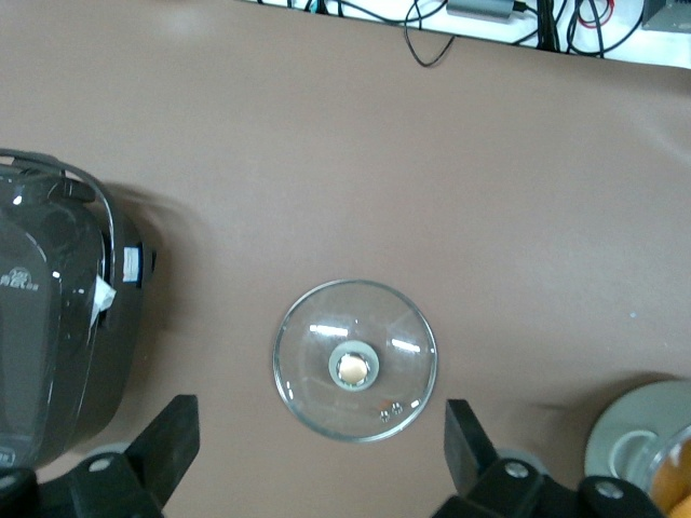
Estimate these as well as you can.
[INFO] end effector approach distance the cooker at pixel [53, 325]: 29.4 centimeters
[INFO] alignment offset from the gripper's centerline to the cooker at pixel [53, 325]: 31.8 centimeters to the left, 3.2 centimeters down
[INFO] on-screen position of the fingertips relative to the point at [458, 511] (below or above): above
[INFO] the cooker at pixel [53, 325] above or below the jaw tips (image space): above
